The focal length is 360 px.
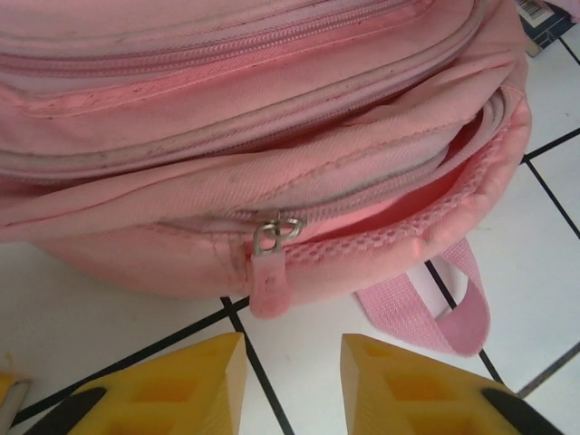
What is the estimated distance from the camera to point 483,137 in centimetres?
13.0

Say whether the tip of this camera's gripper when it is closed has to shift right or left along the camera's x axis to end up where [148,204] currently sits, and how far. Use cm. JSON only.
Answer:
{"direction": "left", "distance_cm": 4.1}

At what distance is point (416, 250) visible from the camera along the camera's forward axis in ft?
0.413

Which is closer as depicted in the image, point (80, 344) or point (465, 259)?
point (80, 344)

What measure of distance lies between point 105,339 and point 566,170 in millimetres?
274

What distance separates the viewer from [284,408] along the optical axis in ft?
0.491

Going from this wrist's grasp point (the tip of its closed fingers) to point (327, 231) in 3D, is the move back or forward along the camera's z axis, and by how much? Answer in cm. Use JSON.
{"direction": "forward", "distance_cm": 2.7}

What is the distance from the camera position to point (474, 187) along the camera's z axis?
13.3 cm

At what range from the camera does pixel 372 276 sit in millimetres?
124

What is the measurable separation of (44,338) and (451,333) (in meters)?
0.178

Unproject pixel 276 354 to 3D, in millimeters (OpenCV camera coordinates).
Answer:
(-5, 59, 156)

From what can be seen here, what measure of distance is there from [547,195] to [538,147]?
0.033 meters

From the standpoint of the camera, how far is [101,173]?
0.104 metres

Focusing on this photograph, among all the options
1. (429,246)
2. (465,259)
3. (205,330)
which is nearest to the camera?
(429,246)

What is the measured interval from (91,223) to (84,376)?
0.253 ft

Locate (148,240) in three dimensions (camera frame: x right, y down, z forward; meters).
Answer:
(-0.042, 0.006, 0.106)

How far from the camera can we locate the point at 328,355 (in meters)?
0.160

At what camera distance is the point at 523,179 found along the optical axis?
21.4 cm

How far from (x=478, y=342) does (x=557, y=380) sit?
4.7cm

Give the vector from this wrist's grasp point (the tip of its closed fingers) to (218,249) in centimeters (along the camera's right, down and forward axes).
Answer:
(-2.3, -2.5, 1.6)

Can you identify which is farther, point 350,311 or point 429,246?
point 350,311

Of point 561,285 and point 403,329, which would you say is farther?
point 561,285

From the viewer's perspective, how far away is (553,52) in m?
0.257

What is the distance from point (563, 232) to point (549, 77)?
116 mm

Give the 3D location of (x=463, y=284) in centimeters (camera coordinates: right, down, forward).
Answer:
(9.1, 3.3, 18.4)

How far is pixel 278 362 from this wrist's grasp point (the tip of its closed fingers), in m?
0.067

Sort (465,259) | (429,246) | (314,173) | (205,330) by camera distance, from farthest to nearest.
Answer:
1. (465,259)
2. (205,330)
3. (429,246)
4. (314,173)
